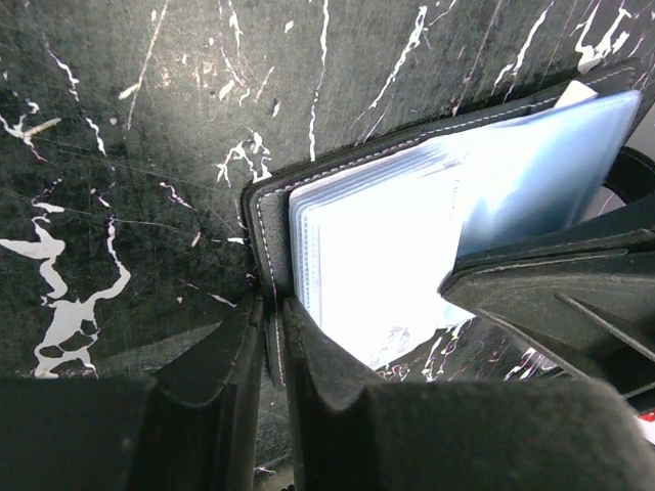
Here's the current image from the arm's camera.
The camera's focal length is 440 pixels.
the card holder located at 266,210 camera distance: 124 millimeters
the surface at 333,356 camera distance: 92 millimeters
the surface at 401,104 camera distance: 131 millimeters
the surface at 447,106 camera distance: 144 millimeters
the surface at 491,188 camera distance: 163 millimeters
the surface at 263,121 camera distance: 108 millimeters
